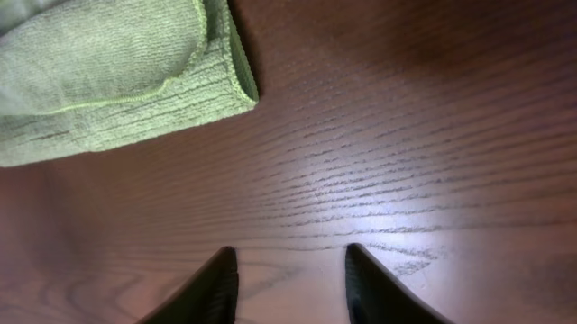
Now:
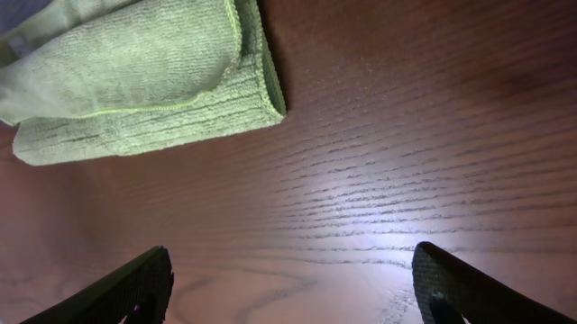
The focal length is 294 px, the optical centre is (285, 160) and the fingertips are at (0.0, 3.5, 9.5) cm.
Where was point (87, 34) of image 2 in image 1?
[46, 23]
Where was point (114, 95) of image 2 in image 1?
[82, 89]
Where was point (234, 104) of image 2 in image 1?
[204, 91]
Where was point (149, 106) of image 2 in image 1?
[118, 97]
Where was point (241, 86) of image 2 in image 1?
[209, 72]
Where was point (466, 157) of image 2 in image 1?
[439, 135]
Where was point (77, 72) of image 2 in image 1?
[40, 65]
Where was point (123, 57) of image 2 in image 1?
[88, 47]
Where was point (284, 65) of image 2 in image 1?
[254, 48]
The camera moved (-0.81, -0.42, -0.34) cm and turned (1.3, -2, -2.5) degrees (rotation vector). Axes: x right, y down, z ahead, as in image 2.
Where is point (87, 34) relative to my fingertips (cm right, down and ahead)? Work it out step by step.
In image 1: (46, 23)
Lens distortion: small
With the camera's turn undone = (46, 23) rotated by (-1.3, 2, 2.5) degrees = (71, 25)
Parallax in x = 71 - 87 = -16 px
Pixels from centre = 71 - 285 = -214 px
Depth = (focal length · move right - pixels from centre · move ahead) / parallax = (294 · (-0.81) - (-214) · (-0.34)) / (-16) = (-238.14 - 72.76) / (-16) = -310.9 / (-16) = 19.4 cm
Right of the camera ≈ -13.3 cm
Down from the camera ≈ -8.5 cm
Offset = (right, down, depth) - fingertips = (-13.3, -8.5, 19.4) - (0.0, 3.5, 9.5) = (-13.3, -12.0, 9.9) cm
Would closing now pinch that exact spot? no
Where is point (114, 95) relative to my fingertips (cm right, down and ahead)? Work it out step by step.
In image 1: (82, 89)
Lens distortion: small, but there's too little parallax to triangulate reliably
Depth ≈ 21.2 cm
Right of the camera ≈ -12.5 cm
Down from the camera ≈ -4.8 cm
Offset = (right, down, depth) - fingertips = (-12.5, -4.8, 21.2) - (0.0, 3.5, 9.5) = (-12.5, -8.3, 11.7) cm
Would closing now pinch that exact spot? no
